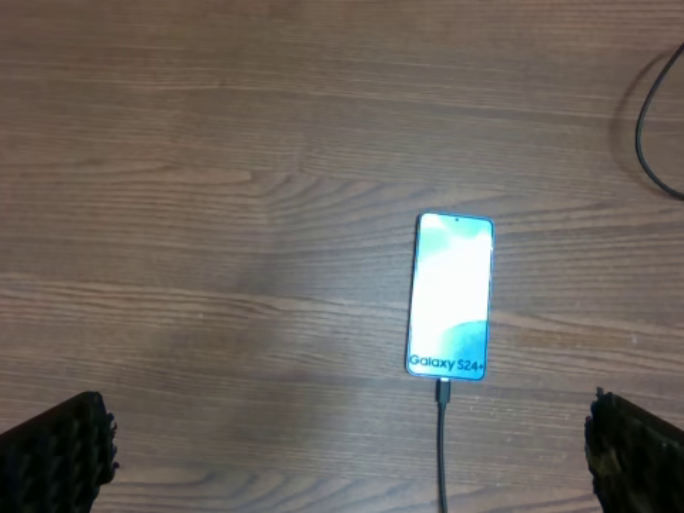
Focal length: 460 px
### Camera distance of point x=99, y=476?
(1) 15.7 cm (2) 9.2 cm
2

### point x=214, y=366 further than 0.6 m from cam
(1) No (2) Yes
1

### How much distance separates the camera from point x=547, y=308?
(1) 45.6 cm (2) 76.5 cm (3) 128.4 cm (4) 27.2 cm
1

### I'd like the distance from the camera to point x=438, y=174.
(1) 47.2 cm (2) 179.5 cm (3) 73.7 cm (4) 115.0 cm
1

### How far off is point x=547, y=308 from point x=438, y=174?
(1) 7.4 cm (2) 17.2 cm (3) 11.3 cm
2

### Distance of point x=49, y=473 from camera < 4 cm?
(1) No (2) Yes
1

